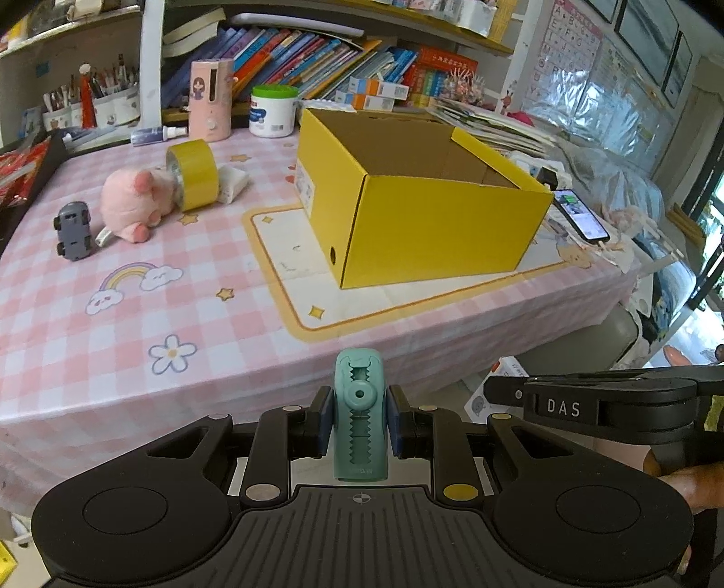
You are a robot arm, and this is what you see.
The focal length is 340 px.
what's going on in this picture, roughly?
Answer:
A black gripper holds a green piece in front of a cluttered desk with a pink checked cover, with shelves of books behind it.
I'm trying to tell which is farther from the camera, point (112, 301) or the white jar @ (273, 111).
Answer:
the white jar @ (273, 111)
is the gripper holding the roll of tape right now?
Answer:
No, it isn't.
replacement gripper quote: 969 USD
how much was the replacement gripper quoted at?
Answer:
It was quoted at 969 USD.
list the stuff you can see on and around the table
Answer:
A yellow open box, a roll of yellow tape, a pink plush toy, a small grey toy car, a pink cylinder, a white jar with a green lid, a phone and a lot of books.
Depth of the teal toothed clip @ (360, 407) from the viewer in cm?
Answer:
13.7 centimeters
Not the pixel distance, the real one: how far is the pink plush pig @ (131, 206) from the white jar @ (273, 111) in cm?
Answer:
39.0 centimeters
